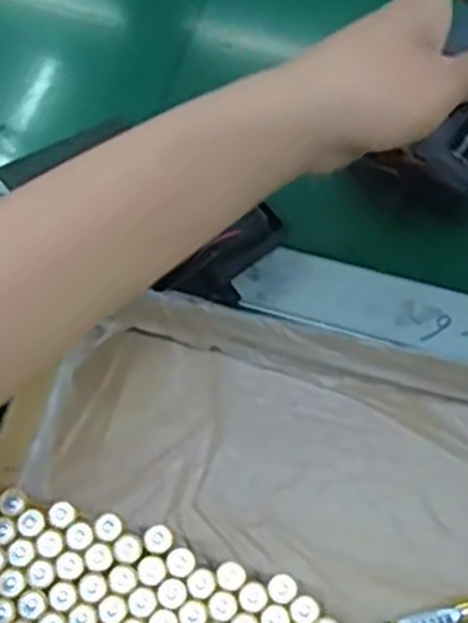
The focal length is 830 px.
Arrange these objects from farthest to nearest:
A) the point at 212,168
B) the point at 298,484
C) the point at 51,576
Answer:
the point at 298,484
the point at 51,576
the point at 212,168

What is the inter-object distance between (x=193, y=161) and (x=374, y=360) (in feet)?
0.470

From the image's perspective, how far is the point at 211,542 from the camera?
1.454ft

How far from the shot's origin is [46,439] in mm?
472

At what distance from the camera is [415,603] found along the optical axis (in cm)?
41.3

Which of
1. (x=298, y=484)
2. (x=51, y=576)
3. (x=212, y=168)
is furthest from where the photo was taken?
(x=298, y=484)

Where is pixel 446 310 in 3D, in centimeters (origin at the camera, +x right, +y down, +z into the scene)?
(12.4, 0.0, 47.5)

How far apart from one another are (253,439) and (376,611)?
0.111 metres

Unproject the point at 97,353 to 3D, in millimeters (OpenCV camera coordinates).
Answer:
(-76, 24, 483)

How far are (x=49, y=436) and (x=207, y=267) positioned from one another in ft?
0.421

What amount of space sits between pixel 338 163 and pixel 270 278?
0.406 feet

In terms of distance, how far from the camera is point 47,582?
0.402 m

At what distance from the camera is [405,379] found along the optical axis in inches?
16.73

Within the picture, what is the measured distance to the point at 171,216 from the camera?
365mm

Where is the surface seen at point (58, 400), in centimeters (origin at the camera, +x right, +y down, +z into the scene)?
(-9.7, 5.0, 48.2)

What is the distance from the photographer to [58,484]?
1.509 feet

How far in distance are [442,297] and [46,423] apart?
0.237m

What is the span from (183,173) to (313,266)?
15.7cm

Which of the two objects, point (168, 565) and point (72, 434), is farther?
point (72, 434)

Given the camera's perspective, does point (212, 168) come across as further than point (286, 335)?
No

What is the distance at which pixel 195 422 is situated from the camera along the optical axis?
0.464 meters

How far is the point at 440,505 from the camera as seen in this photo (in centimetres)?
42.8

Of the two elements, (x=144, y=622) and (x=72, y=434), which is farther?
(x=72, y=434)
